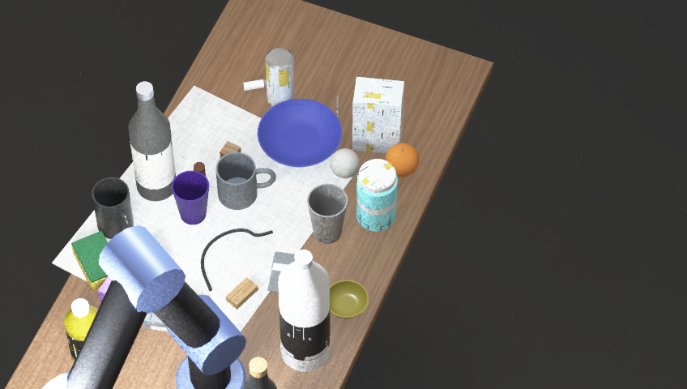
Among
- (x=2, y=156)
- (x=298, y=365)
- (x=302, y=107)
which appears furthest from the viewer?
(x=2, y=156)

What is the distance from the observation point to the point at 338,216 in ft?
11.98

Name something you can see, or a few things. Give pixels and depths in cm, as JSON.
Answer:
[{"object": "sponge", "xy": [90, 258], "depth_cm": 367.2}, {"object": "jar", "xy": [377, 194], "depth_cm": 365.0}]

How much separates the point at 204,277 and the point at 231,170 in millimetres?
227

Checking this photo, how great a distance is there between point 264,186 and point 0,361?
34.17 inches

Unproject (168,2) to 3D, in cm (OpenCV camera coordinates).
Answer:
(-42.2, -46.3, 486.2)

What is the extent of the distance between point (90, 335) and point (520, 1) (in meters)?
2.06

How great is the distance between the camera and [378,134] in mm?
3806

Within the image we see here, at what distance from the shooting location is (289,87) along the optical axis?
386.2 cm

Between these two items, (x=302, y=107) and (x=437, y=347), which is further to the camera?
(x=437, y=347)

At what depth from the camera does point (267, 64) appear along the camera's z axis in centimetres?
380.9

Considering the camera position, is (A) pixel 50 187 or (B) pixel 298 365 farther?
(A) pixel 50 187

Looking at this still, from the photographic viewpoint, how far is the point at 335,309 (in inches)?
143.73

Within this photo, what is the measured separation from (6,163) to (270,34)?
88.4 centimetres

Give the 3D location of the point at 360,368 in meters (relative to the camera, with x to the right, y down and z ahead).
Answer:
(0.035, 0.371, 4.296)

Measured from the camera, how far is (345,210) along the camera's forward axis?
366.3 cm

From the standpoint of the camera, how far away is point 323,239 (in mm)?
3720

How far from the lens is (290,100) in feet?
12.74
